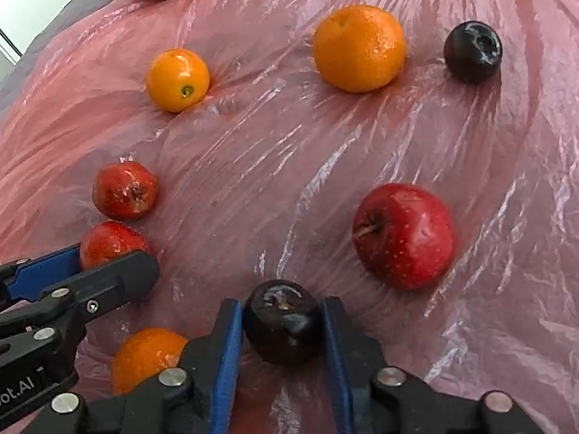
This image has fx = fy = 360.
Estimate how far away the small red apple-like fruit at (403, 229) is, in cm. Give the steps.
Physical size ~ 3.1 cm
Endpoints: (403, 184), (403, 289)
Size in the image = 289 - 184 = 105 px
Distance from the camera = focal length * physical size / size in the image = 360 * 3.1 / 105 = 10.6 cm
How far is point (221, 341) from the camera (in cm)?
9.3
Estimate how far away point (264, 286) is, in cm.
11.6
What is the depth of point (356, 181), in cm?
13.2
